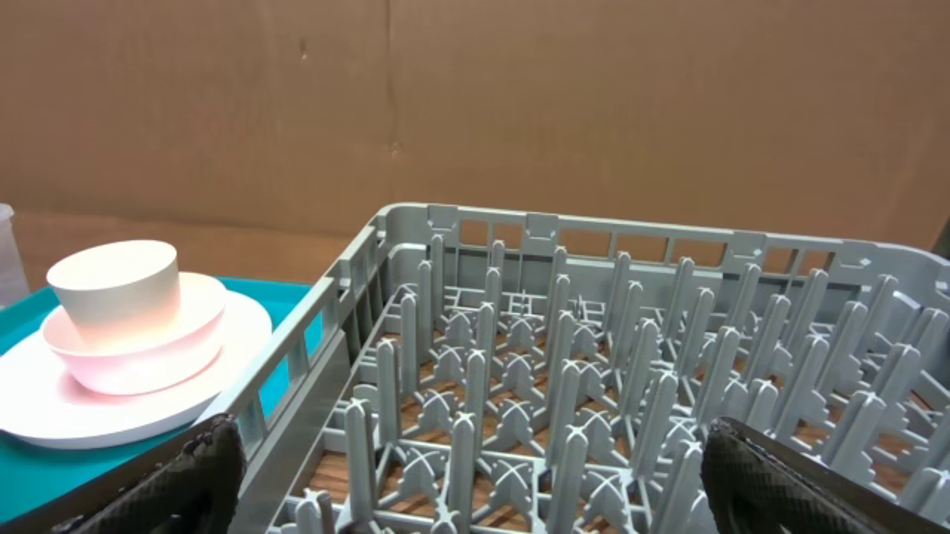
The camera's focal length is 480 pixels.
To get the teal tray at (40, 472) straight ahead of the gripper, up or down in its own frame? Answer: down
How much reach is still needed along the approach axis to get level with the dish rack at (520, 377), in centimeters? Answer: 22.4 centimeters
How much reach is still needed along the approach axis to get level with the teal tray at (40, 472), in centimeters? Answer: 13.8 centimeters
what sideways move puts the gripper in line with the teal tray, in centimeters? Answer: 26.2 centimeters to the left
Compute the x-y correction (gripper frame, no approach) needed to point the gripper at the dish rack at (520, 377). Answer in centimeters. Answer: 3.6 centimeters to the right, then 15.7 centimeters down
